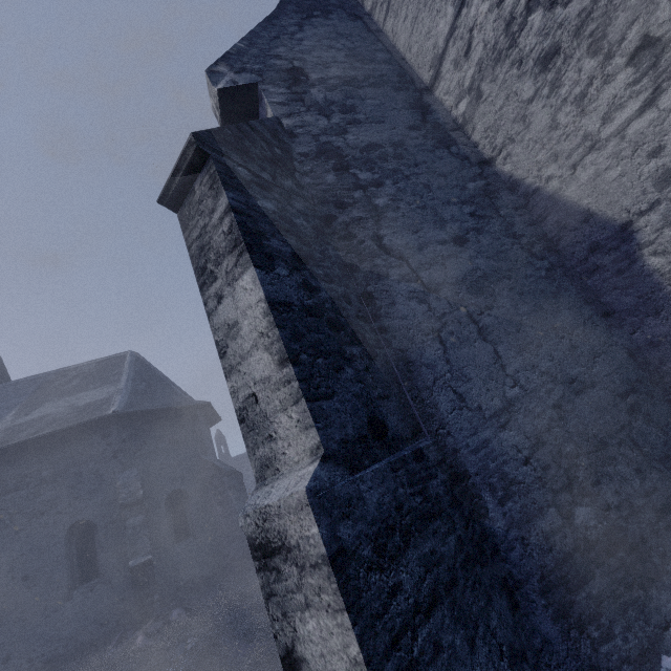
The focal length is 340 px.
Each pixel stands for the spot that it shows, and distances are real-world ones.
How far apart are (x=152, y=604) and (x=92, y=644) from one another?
2389mm

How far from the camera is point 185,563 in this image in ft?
39.5

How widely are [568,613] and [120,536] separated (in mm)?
13581

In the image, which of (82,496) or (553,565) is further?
(82,496)

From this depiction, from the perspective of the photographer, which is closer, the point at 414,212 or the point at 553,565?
the point at 553,565

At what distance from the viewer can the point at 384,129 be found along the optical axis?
4.22 metres

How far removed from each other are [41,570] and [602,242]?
53.5 ft

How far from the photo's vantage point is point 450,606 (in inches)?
69.2

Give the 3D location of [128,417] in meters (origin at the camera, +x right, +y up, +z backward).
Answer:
(-8.15, -3.24, -13.21)

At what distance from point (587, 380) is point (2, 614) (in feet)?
53.2

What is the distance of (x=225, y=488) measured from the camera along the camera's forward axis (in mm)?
13734

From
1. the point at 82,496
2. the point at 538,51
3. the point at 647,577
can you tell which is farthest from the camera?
the point at 82,496

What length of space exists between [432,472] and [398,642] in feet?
3.35

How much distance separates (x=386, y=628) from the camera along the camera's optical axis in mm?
1431

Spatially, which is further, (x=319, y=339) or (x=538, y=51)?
(x=538, y=51)

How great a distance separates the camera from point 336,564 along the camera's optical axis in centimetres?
142

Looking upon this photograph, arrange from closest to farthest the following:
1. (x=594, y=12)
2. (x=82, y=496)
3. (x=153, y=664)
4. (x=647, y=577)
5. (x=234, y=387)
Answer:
(x=234, y=387), (x=647, y=577), (x=594, y=12), (x=153, y=664), (x=82, y=496)

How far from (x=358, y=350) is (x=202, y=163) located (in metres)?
1.87

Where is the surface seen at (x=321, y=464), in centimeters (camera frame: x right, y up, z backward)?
(-7, -64, -166)

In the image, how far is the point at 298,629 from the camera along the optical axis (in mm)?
1542

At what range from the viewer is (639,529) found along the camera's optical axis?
2504 millimetres

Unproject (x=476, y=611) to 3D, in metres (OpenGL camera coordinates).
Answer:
(0.79, -1.55, -1.88)

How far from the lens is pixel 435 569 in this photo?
5.99 ft
